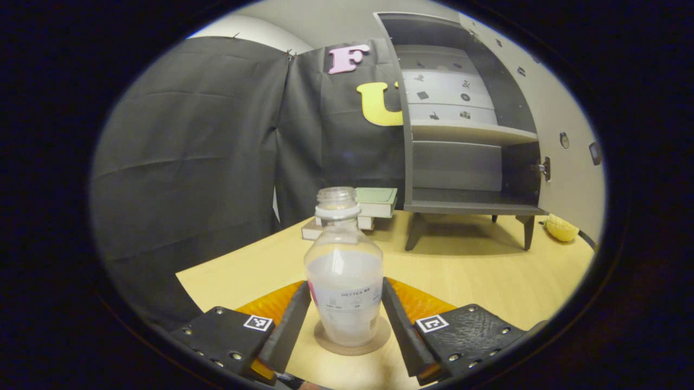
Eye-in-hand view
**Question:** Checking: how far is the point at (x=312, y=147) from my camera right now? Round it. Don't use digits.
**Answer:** ninety-three centimetres

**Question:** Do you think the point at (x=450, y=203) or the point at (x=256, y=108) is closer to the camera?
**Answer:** the point at (x=450, y=203)

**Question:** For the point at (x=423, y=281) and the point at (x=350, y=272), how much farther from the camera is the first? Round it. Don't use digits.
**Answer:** eighteen centimetres

